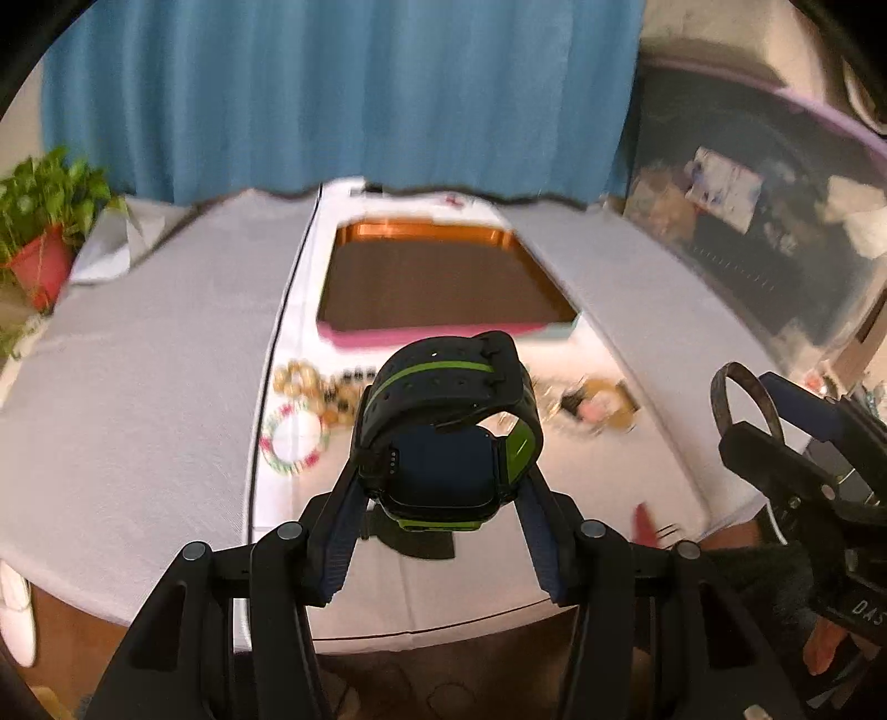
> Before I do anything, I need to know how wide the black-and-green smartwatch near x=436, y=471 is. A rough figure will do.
5 cm
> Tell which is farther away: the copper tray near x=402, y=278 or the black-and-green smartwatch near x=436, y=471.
the copper tray
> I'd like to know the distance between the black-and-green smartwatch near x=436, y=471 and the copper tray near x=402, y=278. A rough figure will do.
29 cm
